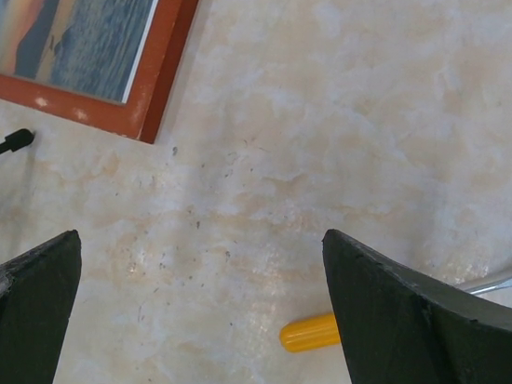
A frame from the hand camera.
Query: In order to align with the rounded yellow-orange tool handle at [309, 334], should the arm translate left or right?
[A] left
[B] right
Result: B
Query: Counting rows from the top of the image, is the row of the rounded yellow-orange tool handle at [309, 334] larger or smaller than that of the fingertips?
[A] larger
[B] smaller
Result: A
